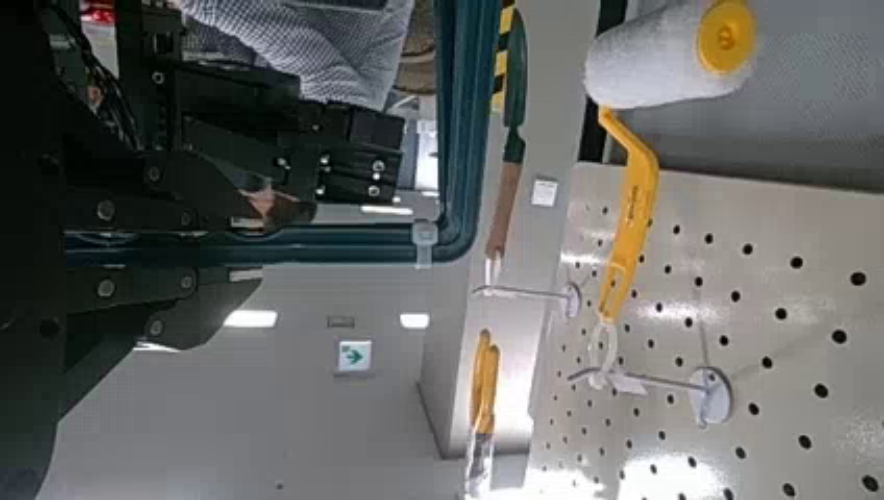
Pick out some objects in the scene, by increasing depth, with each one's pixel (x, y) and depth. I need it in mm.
1. yellow handled tool: [641, 186]; 232 mm
2. white pegboard: [778, 288]; 243 mm
3. gray woven fabric: [812, 109]; 260 mm
4. metal pegboard hook: [709, 390]; 281 mm
5. yellow handled tool: [484, 382]; 423 mm
6. green exit sign: [353, 355]; 3314 mm
7. ceiling light: [259, 319]; 3500 mm
8. ceiling light: [407, 319]; 3606 mm

